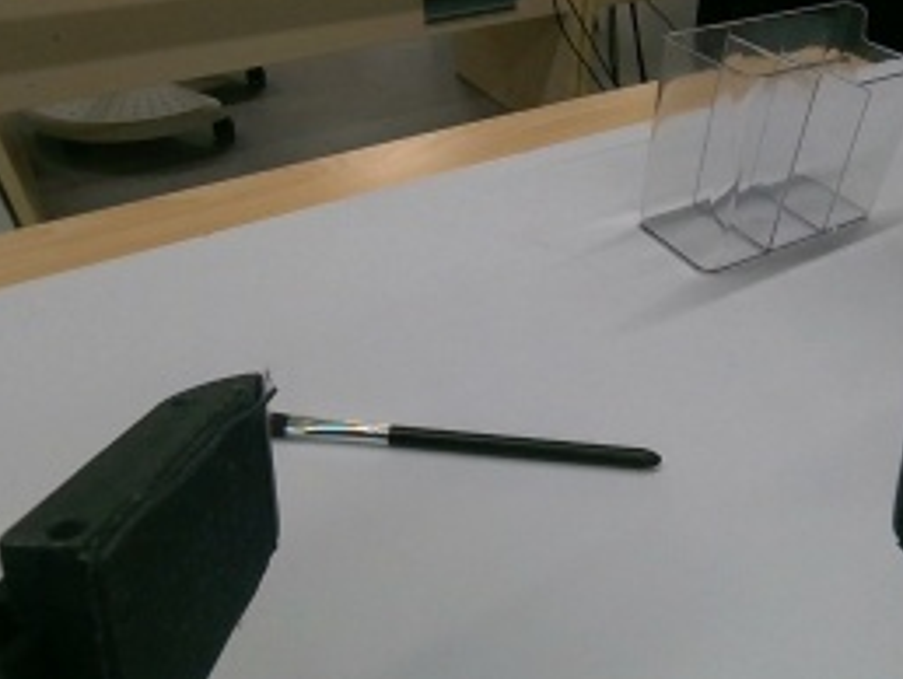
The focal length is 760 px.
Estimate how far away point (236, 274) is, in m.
0.376
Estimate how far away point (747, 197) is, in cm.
36.4
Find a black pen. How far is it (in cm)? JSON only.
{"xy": [299, 428], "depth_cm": 29.8}
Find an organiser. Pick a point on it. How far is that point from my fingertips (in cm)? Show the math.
Where the fingertips would meet: at (573, 417), depth ≈ 11.4 cm
Organiser: at (782, 92), depth ≈ 33.2 cm
Ahead = object depth − fingertip depth = 33.2 − 11.4 = 21.8 cm
Right of the fingertips ≈ 11.0 cm
Down from the fingertips ≈ -12.8 cm
Total distance = √(ahead² + right² + down²) = √(21.8² + 11.0² + (-12.8)²) = 27.6 cm
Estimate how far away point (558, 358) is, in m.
0.334
